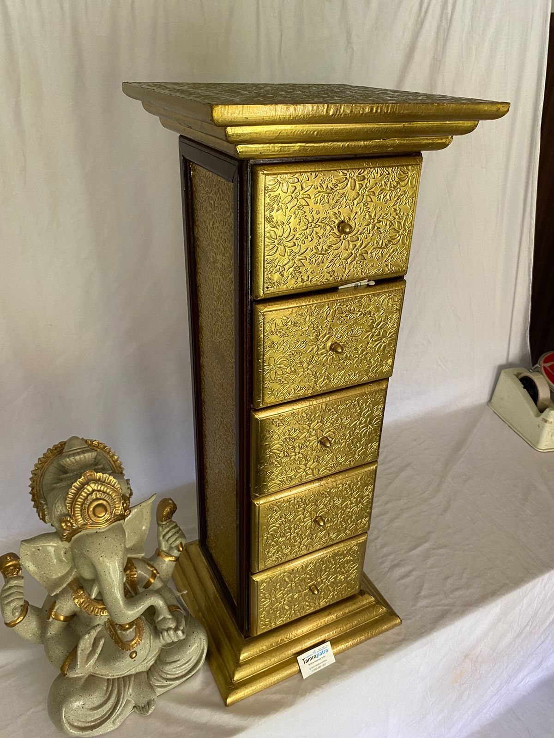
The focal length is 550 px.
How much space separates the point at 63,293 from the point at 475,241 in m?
1.19

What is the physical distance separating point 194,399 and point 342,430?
0.32m

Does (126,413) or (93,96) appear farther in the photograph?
(126,413)

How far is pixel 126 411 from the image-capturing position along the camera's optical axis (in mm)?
1403

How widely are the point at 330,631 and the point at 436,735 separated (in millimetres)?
392

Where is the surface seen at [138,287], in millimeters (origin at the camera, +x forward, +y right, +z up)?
(1271, -322, 189)

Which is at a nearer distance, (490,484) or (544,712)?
(544,712)

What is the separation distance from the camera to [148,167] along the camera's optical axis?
3.81ft

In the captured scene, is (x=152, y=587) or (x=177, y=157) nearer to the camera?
(x=152, y=587)

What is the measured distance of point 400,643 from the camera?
3.62 feet

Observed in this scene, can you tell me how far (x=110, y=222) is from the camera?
118 centimetres

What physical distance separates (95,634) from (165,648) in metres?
0.14

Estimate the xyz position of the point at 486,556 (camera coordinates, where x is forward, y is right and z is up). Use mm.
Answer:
(1340, 513, -460)

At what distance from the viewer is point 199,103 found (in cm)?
60

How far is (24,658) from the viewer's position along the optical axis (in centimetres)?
109

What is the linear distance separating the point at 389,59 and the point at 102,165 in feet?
2.39

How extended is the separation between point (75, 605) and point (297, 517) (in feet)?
1.28

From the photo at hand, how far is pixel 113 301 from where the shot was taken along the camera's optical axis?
1.26 m

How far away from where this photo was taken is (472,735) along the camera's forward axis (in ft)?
4.16

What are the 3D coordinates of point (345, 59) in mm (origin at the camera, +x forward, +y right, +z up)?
(1258, 157, 711)

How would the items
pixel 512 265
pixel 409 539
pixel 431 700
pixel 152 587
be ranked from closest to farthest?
pixel 152 587 < pixel 431 700 < pixel 409 539 < pixel 512 265

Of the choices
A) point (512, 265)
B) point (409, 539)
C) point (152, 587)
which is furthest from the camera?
point (512, 265)

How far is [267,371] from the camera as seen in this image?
781 millimetres
